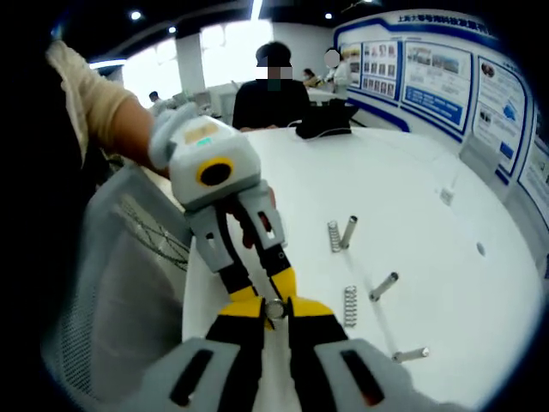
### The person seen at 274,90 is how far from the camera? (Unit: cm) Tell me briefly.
About 87.0 centimeters from the camera.

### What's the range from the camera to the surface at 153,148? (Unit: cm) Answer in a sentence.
Its depth is about 10.4 centimeters.

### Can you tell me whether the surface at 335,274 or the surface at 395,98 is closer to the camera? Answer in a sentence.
The surface at 335,274 sits closer.

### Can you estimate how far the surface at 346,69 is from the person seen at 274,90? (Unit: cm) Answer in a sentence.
The distance is about 188.5 centimeters.

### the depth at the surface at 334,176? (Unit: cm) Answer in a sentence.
The depth is 39.8 centimeters.

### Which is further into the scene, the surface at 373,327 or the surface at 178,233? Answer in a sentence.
That's the surface at 178,233.

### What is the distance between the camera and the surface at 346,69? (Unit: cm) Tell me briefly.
Roughly 180.0 centimeters.

